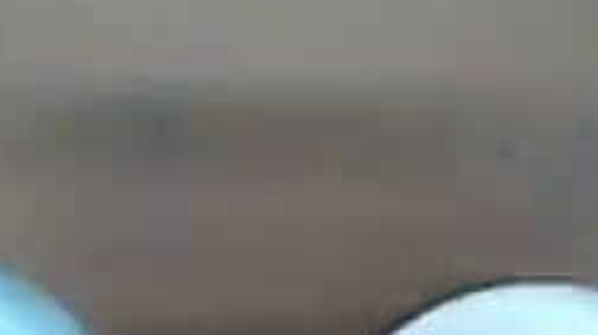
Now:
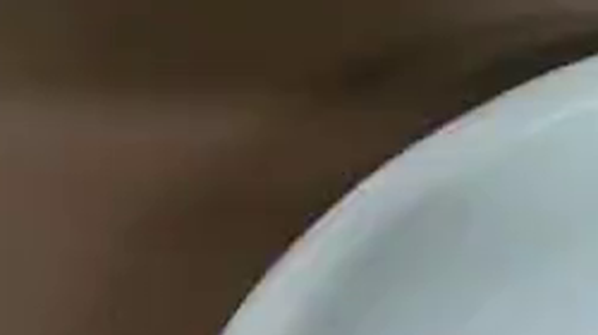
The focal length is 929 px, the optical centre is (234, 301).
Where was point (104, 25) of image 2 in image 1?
[310, 283]
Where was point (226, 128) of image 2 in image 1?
[350, 317]
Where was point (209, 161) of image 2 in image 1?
[343, 329]
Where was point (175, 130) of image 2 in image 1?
[332, 318]
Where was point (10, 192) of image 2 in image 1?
out of view
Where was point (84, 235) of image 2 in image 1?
out of view
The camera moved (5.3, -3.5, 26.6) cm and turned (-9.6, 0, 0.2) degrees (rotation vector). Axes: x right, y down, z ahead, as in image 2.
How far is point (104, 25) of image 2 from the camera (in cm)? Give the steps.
In image 1: (310, 283)
Lens distortion: small
Corrected for the turn = (310, 283) rotated by (9.6, 0, -0.2) degrees = (311, 125)
Disparity in x = 311 - 104 = 207 px
Pixels from centre = 311 - 234 = 77 px
Depth = (focal length * move right - pixels from centre * move ahead) / disparity = (929 * 5.3 - 77 * 26.6) / 207 = (4923.7 - 2048.2) / 207 = 2875.5 / 207 = 13.9 cm
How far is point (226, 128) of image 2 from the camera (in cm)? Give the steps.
In image 1: (350, 317)
Lens distortion: small
Corrected for the turn = (350, 317) rotated by (9.6, 0, -0.2) degrees = (351, 160)
Disparity in x = 351 - 226 = 125 px
Pixels from centre = 351 - 234 = 117 px
Depth = (focal length * move right - pixels from centre * move ahead) / disparity = (929 * 5.3 - 117 * 26.6) / 125 = (4923.7 - 3112.2) / 125 = 1811.5 / 125 = 14.5 cm
